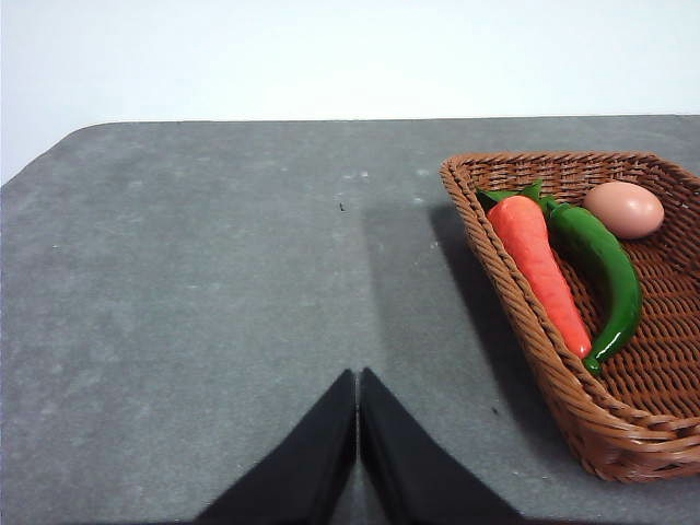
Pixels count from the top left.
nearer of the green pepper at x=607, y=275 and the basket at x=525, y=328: The basket
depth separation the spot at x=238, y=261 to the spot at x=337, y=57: 0.290 metres
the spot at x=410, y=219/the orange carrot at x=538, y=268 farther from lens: The spot at x=410, y=219
